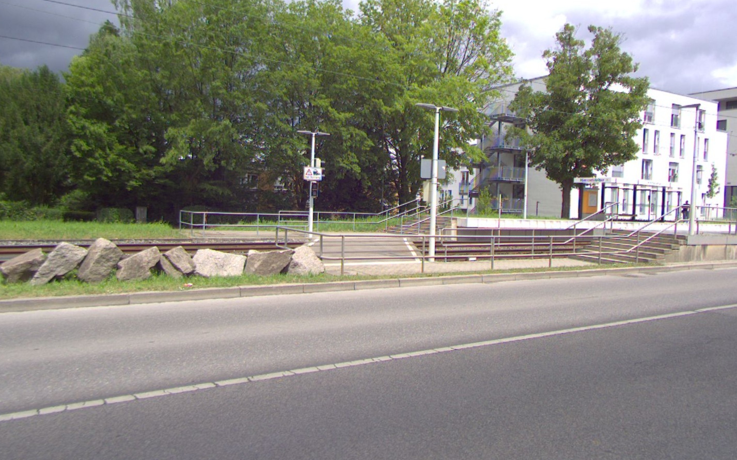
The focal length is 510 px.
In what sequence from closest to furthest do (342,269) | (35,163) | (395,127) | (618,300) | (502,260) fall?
(618,300)
(342,269)
(502,260)
(35,163)
(395,127)

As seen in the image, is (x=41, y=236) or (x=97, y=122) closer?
(x=41, y=236)

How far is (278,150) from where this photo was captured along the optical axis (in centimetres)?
3111

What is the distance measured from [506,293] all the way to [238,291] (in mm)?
4682

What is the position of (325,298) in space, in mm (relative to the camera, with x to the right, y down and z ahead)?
(-693, 1046, 8126)

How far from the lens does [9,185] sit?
27.4m

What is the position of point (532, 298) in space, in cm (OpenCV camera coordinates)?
(275, 111, 888)

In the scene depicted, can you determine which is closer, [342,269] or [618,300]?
[618,300]

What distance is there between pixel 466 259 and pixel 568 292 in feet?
15.1

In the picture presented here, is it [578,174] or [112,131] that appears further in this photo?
[578,174]

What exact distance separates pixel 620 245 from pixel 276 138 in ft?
64.4

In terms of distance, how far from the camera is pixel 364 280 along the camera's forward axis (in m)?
9.52

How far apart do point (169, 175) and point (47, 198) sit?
685cm

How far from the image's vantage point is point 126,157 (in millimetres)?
29041

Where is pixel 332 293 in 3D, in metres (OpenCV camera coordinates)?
(-0.60, 1.01, 8.38)

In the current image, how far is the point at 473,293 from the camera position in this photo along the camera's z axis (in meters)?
9.08

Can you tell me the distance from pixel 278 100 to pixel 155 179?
10971 millimetres

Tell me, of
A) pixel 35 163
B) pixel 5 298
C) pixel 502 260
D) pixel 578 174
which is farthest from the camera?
pixel 578 174

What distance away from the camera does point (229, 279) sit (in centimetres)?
828

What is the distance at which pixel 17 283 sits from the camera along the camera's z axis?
22.5 ft

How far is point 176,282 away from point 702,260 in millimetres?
15559

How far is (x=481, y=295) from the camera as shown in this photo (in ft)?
29.1

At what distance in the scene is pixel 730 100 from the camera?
75.8 metres
